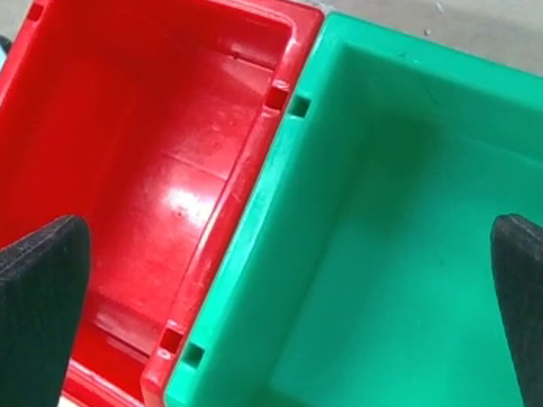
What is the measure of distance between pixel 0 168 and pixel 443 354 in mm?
195

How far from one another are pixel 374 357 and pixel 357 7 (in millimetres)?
157

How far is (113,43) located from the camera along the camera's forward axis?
303 mm

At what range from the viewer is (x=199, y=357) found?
23.3 cm

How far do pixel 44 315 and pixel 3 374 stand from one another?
1.7 cm

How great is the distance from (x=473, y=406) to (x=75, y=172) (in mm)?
200

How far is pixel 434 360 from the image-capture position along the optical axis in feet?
0.911

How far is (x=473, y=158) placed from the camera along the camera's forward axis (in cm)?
28.0

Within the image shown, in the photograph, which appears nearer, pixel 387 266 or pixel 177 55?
pixel 387 266

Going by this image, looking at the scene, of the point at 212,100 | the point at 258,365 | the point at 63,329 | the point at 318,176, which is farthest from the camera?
the point at 212,100

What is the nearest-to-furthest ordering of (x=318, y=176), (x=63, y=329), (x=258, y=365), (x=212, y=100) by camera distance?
(x=63, y=329), (x=318, y=176), (x=258, y=365), (x=212, y=100)

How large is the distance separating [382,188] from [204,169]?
8.5cm

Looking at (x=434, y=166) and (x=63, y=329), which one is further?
(x=434, y=166)

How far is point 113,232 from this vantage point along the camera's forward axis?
1.094 ft

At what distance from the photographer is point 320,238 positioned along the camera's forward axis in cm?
28.4

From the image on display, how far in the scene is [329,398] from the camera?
29.0cm

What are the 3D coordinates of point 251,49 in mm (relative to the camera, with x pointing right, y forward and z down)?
(-9, 287, -66)

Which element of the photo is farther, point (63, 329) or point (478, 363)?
point (478, 363)

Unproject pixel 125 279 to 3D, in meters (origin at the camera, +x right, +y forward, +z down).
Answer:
(-0.069, 0.327, 0.036)

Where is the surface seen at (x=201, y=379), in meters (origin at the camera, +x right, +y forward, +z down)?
(-0.023, 0.226, 0.057)

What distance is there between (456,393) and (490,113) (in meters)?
0.115

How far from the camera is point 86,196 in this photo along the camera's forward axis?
33.1cm

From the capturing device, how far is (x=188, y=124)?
0.327 m
